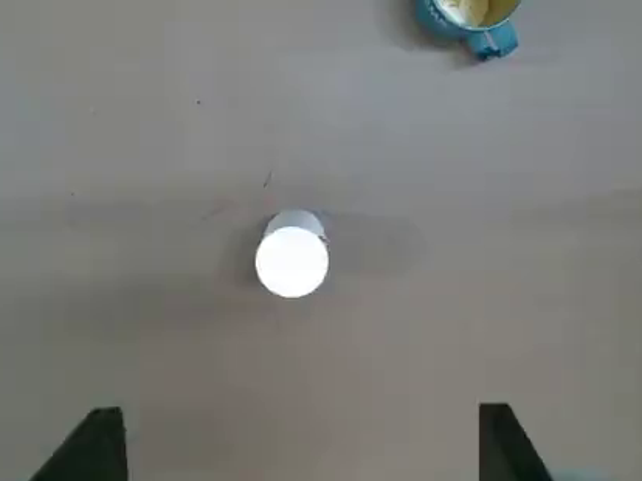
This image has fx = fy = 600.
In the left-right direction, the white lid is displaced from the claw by 31 millimetres left.
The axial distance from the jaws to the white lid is 325 millimetres.
